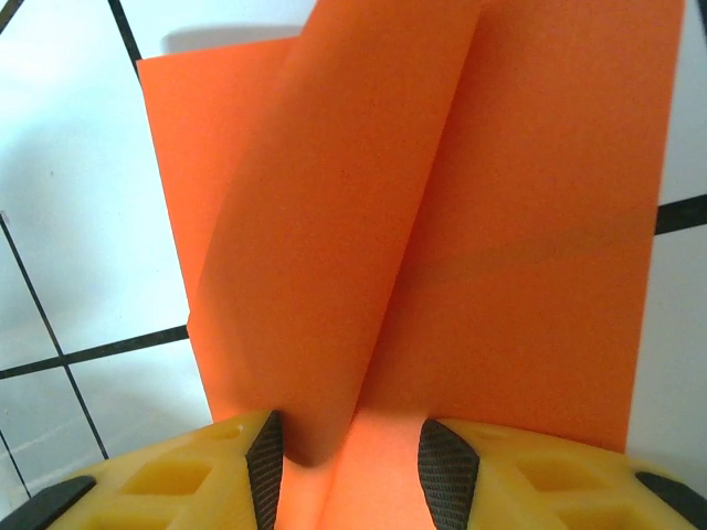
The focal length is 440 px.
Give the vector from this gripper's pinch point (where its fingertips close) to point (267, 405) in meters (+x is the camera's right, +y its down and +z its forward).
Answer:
(-0.022, -0.003, 0.007)

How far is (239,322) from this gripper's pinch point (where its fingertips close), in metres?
0.036

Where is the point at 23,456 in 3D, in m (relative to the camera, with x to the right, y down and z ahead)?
(-0.146, 0.083, 0.191)

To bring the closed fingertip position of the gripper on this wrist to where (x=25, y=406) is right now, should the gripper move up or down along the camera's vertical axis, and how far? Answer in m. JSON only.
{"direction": "down", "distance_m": 0.021}

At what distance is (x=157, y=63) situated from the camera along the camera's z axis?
90 millimetres

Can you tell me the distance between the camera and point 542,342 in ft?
0.232

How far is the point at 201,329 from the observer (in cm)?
10.4

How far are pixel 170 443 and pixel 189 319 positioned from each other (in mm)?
36

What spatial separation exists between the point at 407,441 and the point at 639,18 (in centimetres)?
7.6

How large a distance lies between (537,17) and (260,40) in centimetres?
4.6

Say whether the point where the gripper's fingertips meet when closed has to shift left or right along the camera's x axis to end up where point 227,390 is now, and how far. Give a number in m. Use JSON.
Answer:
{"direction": "left", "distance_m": 0.033}

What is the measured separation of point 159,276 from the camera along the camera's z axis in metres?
0.109

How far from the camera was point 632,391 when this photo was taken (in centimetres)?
6.6

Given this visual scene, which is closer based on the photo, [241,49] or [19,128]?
[241,49]

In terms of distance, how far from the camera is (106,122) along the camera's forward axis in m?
0.102

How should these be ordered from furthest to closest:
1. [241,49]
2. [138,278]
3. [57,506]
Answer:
[138,278], [241,49], [57,506]

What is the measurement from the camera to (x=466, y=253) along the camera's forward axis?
0.073m

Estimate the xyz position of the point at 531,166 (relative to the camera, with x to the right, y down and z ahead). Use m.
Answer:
(0.027, -0.015, 0.065)

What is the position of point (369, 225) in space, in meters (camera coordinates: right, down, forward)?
(0.003, -0.008, 0.077)

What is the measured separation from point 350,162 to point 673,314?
0.054 metres

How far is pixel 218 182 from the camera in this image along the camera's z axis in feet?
0.303

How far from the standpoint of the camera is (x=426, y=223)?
7.4cm

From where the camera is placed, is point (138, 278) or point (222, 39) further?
point (138, 278)

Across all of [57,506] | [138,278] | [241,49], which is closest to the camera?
[57,506]

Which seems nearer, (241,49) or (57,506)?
(57,506)

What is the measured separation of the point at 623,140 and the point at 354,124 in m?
0.040

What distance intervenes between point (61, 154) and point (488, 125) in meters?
0.108
